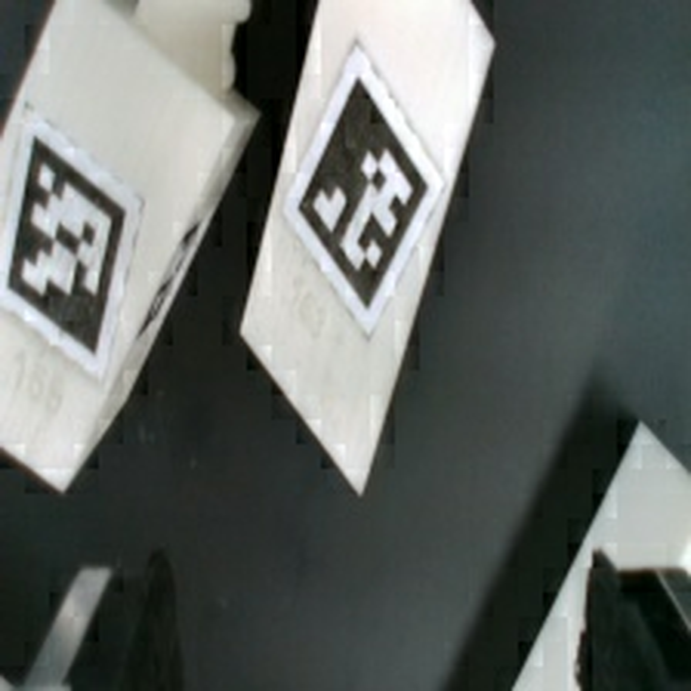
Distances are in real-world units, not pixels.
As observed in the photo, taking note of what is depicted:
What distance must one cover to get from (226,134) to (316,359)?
33mm

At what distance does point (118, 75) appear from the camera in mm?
99

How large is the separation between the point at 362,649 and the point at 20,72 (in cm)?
13.7

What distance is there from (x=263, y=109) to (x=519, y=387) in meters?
0.088

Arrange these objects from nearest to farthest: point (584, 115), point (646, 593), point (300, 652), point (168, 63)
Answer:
1. point (646, 593)
2. point (168, 63)
3. point (584, 115)
4. point (300, 652)

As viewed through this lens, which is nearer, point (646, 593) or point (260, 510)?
point (646, 593)

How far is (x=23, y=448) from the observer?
10.9cm

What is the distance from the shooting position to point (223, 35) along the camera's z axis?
11.4 centimetres

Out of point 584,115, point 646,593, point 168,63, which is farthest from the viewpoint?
point 584,115

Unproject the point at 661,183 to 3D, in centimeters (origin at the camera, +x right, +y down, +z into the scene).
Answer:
(8.9, -2.5, 13.9)

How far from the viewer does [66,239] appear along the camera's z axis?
4.07 inches

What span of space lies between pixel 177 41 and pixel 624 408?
0.137m

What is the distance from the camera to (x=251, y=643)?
0.158 m

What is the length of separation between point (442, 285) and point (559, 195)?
3.6 cm

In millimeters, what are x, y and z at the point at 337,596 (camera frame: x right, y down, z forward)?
(-4, 46, 156)

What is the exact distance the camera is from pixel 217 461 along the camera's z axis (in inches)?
5.82

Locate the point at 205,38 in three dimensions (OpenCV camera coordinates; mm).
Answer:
(-33, -38, 111)

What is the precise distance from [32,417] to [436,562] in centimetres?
11.3

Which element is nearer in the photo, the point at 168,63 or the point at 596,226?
the point at 168,63

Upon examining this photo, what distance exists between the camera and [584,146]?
0.137 m

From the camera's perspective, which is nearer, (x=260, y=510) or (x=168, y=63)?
(x=168, y=63)

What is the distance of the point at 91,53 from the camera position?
9.8 centimetres

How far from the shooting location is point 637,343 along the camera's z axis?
0.146 m
